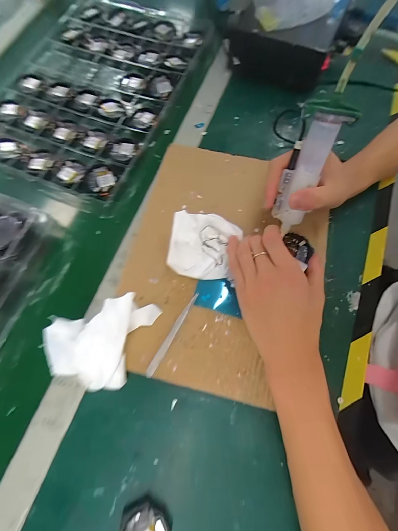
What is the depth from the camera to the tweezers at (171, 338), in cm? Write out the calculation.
Opposite edges: (197, 293), (146, 377)
True size parallel to the image plane ≈ 11.6 cm
Size in pixels = √((197 - 146)² + (377 - 293)²) = 98 px
Focal length ≈ 240 px
Depth = focal length · true size / size in pixels = 240 · 11.6 / 98 = 28.4 cm
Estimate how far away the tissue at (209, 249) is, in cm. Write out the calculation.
Opposite edges: (170, 237), (242, 237)
True size parallel to the image plane ≈ 9.3 cm
Size in pixels = 242 - 170 = 72 px
Depth = focal length · true size / size in pixels = 240 · 9.3 / 72 = 31.0 cm
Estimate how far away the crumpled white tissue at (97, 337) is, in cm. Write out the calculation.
Opposite edges: (52, 321), (155, 321)
True size parallel to the image plane ≈ 11.5 cm
Size in pixels = 155 - 52 = 103 px
Depth = focal length · true size / size in pixels = 240 · 11.5 / 103 = 26.8 cm
